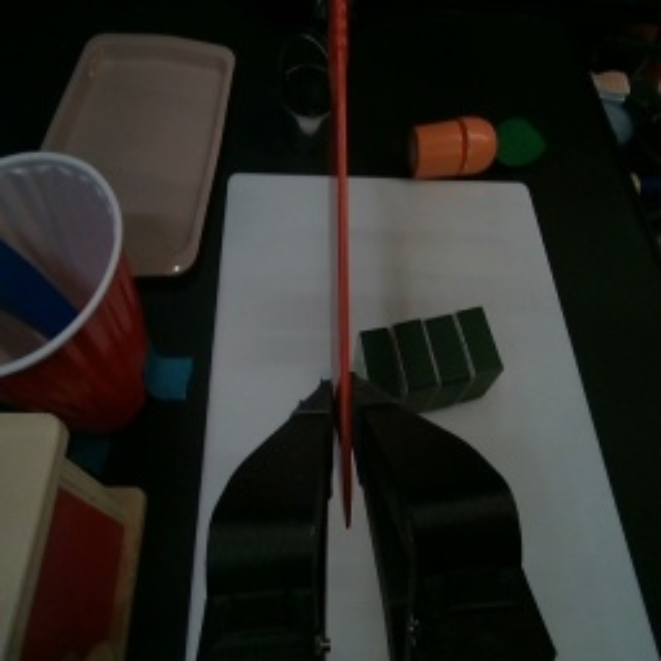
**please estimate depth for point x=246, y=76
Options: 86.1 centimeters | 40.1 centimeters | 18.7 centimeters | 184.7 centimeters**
40.1 centimeters

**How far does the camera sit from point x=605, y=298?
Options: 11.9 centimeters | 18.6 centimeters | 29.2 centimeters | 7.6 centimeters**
29.2 centimeters

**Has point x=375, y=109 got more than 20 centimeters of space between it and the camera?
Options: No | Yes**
Yes

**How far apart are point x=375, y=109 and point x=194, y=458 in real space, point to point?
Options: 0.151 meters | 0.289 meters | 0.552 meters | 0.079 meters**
0.289 meters

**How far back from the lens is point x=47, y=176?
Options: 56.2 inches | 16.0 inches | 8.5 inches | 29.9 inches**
8.5 inches

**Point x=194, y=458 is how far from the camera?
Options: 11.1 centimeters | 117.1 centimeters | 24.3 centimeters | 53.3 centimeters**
24.3 centimeters

